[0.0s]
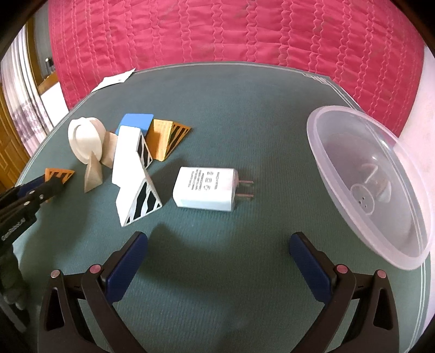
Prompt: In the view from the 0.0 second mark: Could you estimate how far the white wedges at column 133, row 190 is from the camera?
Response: around 11.3 centimeters

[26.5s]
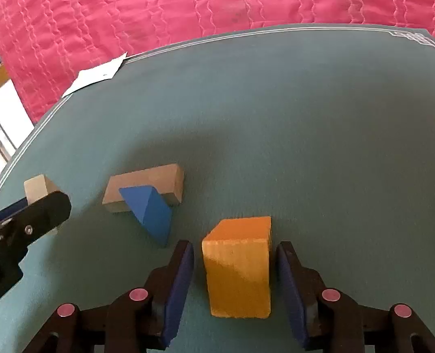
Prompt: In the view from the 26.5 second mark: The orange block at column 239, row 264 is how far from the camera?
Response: around 10.5 centimeters

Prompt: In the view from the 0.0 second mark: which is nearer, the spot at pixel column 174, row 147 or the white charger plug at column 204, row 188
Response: the white charger plug at column 204, row 188

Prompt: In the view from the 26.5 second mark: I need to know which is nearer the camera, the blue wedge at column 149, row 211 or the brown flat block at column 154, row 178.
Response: the blue wedge

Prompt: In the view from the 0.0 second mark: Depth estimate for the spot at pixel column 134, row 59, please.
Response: around 41.1 centimeters

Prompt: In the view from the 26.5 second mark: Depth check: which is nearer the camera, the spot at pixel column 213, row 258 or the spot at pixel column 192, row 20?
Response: the spot at pixel column 213, row 258

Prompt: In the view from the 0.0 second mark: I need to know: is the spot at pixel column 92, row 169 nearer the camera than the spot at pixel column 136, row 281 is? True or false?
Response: false

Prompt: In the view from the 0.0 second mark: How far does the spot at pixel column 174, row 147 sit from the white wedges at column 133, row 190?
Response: around 7.5 centimeters

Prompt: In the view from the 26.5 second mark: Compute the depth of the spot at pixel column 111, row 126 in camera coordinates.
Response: around 27.6 centimeters

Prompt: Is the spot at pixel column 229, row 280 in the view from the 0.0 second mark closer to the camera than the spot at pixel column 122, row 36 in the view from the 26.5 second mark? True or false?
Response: true

